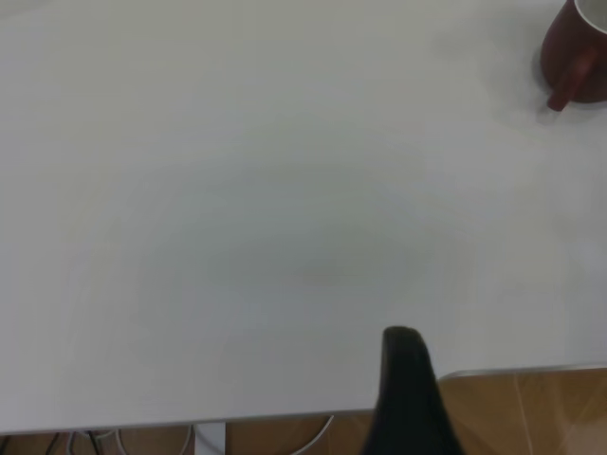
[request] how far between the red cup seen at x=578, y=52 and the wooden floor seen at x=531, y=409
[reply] The distance is about 86.9 cm.
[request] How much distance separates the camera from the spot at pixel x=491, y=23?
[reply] Maybe 60.2 cm.
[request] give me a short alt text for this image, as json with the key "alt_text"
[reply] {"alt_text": "a nearly bare white table seen from above, with a dark red mug at the top right and a black gripper finger at the bottom"}
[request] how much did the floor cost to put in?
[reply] i can't tell what the floor cost from a photo.
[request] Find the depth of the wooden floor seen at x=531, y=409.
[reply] Its depth is about 117.7 cm.
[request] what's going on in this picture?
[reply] it's a view down onto a mostly empty white tabletop with a dark red mug in the top right corner, a black gripper finger at the bottom, and some brown floor and cables past the table's edge.
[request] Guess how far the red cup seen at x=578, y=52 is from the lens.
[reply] The camera is 50.5 cm from the red cup seen at x=578, y=52.
